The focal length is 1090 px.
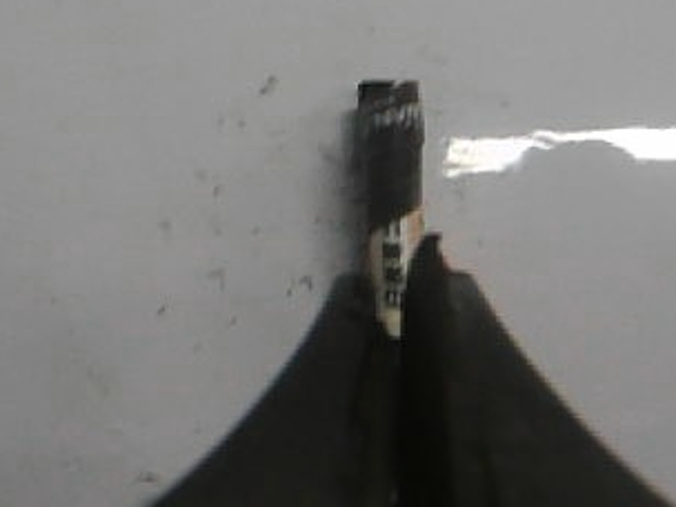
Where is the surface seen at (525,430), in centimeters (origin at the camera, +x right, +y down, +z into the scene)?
(1.5, 1.4, 8.7)

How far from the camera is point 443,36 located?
0.362 metres

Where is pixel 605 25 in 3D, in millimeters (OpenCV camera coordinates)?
(91, -77, 360)

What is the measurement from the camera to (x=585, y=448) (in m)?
0.085

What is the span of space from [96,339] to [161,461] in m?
0.044

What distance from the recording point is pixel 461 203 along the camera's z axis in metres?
0.363

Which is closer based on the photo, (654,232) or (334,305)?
(334,305)

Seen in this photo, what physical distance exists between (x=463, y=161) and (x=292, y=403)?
0.276m

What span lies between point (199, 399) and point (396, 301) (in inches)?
2.96

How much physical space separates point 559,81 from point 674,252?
69 mm

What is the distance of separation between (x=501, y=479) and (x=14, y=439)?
0.315 meters

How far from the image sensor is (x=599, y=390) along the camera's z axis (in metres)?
0.363

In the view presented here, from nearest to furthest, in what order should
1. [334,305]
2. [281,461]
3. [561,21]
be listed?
[281,461]
[334,305]
[561,21]

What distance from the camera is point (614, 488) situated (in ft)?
0.256

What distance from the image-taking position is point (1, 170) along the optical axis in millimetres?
368

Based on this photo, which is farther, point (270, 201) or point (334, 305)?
point (270, 201)

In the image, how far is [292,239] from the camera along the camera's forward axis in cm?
36.5

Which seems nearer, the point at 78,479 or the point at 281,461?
the point at 281,461

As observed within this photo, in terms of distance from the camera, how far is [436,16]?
0.362 meters

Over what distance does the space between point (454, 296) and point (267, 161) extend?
10.16 inches

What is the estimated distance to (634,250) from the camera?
0.361m

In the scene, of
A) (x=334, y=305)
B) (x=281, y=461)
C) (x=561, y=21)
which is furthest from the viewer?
(x=561, y=21)

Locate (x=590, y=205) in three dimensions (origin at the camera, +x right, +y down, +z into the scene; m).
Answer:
(0.084, -0.016, 0.361)
